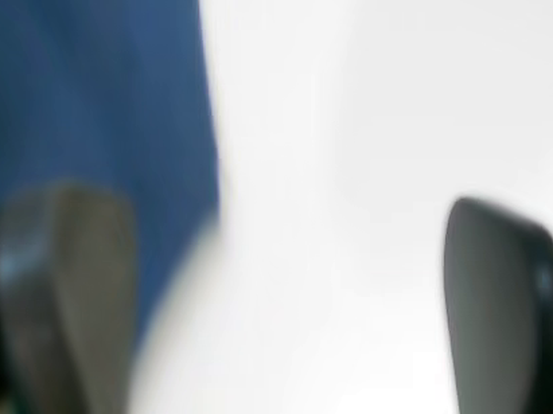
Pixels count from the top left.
Which is closest to the camera between pixel 154,394 and pixel 536,19?

Pixel 154,394.

please estimate depth for pixel 279,238
I need it in cm.

24 cm.

Estimate how far pixel 423,66 lies from pixel 377,273 in the physical scene. I need it in cm.

7 cm.

Checking: how far is pixel 154,394 from pixel 279,238? I need it in cm.

6 cm.

Camera-to-pixel 377,273 range? I need it in cm.

24 cm.

How far from the camera would you say pixel 423,66 is? I need it in cm.

26 cm.

